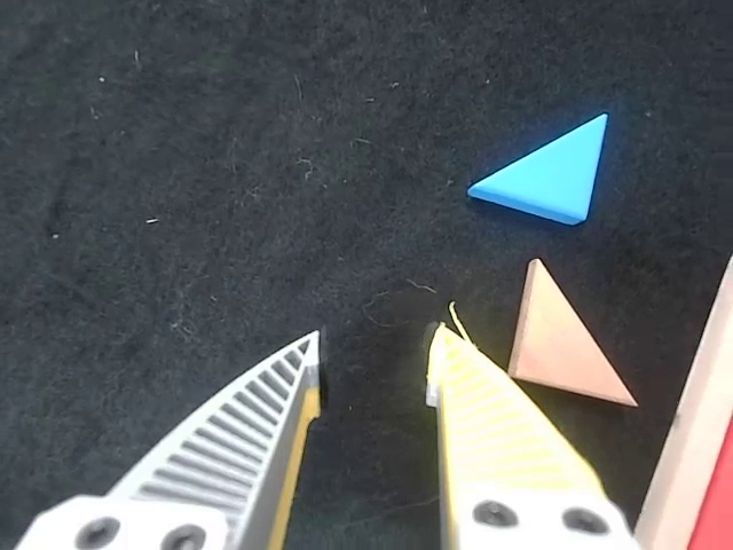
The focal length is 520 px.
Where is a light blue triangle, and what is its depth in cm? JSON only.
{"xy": [548, 183], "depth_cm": 15.2}
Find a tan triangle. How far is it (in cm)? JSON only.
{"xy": [556, 354], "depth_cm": 15.1}
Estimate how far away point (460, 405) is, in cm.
10.3
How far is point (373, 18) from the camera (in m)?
0.165
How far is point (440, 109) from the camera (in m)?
0.162
